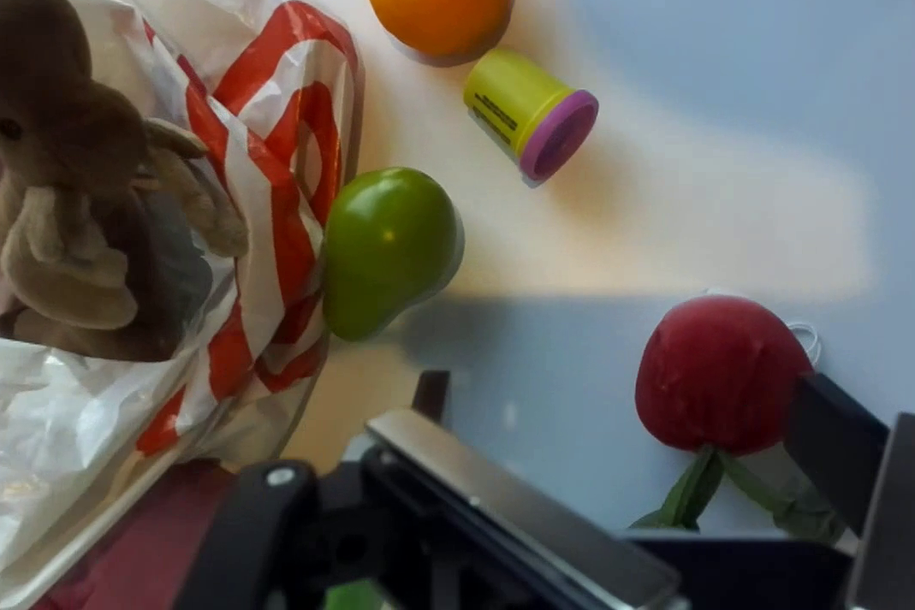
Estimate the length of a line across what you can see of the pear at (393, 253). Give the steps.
Real span ≈ 8.0 cm
Opposite edges: (393, 168), (393, 320)
Apparent span = 320 − 168 = 152 px
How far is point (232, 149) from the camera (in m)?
0.288
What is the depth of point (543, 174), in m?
0.328
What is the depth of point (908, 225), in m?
0.317
